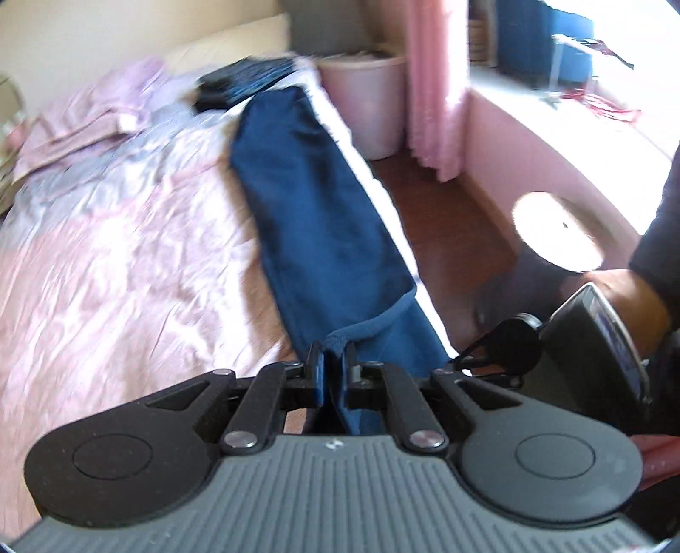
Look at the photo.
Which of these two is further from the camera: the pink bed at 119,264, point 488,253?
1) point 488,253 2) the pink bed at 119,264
1
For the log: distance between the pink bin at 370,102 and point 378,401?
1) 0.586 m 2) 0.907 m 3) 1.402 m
3
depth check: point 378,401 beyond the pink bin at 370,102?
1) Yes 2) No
2
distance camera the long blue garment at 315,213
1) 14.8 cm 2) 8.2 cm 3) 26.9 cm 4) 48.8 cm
4
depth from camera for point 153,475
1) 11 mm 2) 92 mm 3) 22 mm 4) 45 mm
4
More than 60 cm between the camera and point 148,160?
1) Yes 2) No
1
